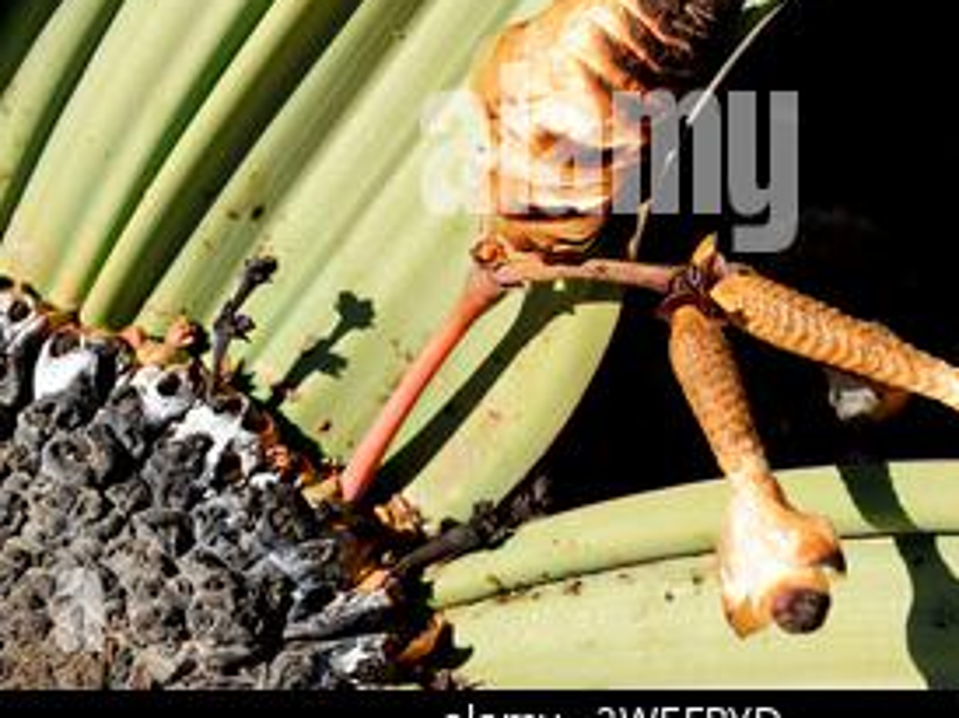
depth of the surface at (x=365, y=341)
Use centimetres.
The depth is 51.4 cm.
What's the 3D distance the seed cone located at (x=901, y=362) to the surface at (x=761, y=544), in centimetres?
About 3.5 cm apart.
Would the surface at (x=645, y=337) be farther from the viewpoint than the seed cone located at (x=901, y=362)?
yes
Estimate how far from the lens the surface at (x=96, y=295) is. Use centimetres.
The depth is 51.2 cm.
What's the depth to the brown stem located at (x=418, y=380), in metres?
0.494 m.
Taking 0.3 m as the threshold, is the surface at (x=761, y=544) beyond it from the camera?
yes
